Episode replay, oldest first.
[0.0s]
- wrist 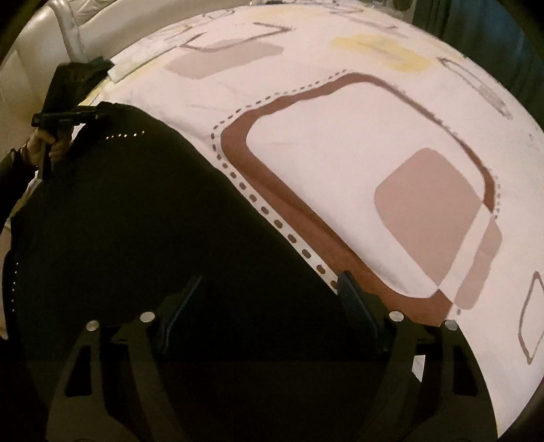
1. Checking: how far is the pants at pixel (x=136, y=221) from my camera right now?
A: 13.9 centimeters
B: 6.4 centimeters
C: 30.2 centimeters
A
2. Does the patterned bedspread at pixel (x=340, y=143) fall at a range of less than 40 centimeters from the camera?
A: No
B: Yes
B
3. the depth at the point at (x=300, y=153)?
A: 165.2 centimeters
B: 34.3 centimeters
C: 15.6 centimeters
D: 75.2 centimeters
C
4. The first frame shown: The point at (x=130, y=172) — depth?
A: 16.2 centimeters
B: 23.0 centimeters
A
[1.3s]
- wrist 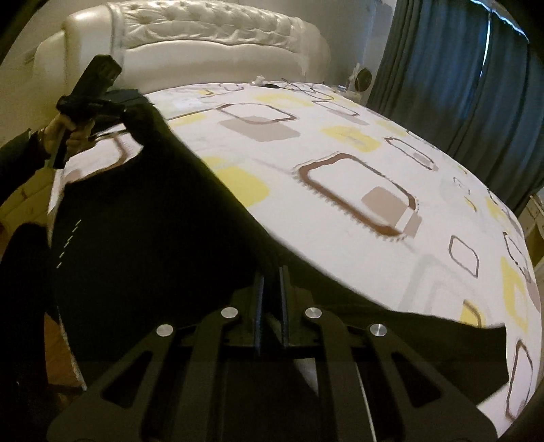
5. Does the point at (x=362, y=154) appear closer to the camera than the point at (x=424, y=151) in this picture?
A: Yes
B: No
A
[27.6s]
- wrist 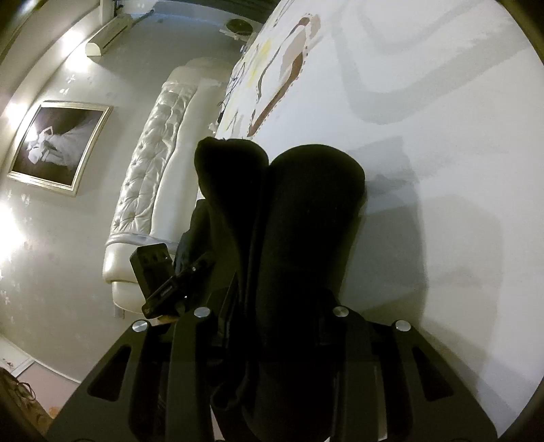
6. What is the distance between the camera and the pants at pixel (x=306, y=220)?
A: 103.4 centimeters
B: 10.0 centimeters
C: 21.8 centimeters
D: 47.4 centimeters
B
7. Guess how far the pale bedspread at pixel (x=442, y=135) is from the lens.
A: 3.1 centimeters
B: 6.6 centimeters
B
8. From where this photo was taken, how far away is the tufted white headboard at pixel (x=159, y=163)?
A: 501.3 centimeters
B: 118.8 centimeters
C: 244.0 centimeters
B
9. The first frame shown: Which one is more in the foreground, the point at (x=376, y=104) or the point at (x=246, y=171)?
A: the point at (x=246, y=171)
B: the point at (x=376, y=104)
A
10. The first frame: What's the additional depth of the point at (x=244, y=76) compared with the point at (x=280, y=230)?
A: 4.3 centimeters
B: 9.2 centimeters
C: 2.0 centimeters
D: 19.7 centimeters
B
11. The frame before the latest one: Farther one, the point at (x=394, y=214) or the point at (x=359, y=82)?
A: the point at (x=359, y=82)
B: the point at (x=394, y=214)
A
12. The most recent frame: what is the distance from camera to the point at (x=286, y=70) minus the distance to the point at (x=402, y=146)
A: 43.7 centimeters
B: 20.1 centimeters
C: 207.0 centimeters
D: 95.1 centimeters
B
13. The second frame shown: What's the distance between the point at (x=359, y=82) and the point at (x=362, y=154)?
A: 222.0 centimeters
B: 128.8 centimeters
A
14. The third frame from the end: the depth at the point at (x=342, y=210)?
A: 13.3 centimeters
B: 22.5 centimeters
A
